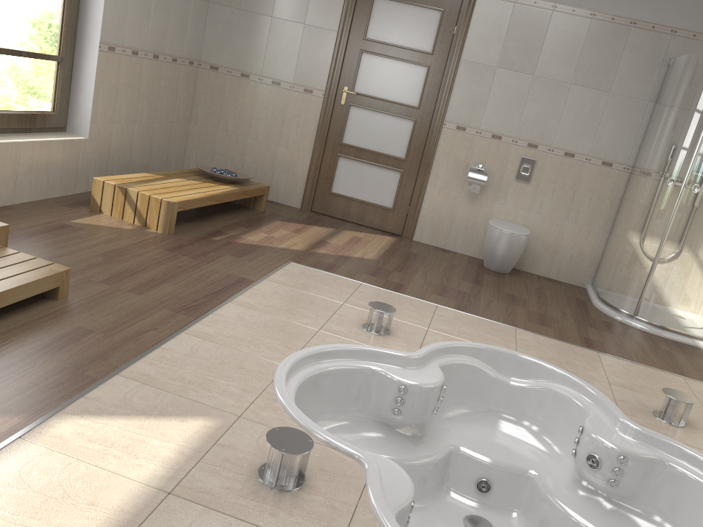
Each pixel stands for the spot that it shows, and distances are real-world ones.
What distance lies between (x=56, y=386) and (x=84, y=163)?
287 centimetres

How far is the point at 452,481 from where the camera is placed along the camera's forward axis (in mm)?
3276

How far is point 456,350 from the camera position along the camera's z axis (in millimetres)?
3464

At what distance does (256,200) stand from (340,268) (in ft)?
4.76

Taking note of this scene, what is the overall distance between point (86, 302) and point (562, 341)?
2705mm

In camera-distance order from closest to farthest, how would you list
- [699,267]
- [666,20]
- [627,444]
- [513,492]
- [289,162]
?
[627,444] < [513,492] < [699,267] < [666,20] < [289,162]

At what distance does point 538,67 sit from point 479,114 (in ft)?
1.91

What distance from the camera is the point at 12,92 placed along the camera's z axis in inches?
161

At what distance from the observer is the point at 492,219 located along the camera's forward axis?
214 inches

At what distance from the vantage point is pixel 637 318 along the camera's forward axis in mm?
4706

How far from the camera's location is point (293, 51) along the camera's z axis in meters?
5.70

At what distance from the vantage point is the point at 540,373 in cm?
349

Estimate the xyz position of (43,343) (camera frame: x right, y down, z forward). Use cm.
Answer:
(-118, 31, 248)

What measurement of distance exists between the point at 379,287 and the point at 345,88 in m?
2.25

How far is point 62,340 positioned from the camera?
254 cm

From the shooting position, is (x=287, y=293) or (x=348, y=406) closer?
(x=348, y=406)

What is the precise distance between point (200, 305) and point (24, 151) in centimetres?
180

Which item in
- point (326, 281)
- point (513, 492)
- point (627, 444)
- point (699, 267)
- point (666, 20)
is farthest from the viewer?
point (666, 20)

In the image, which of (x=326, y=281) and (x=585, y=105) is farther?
(x=585, y=105)

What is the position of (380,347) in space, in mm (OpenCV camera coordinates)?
(144, 415, 3222)

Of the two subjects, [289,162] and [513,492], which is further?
[289,162]

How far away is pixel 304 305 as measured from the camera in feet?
11.6

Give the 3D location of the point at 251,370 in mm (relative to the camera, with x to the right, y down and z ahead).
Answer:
(-408, 439, 2662)
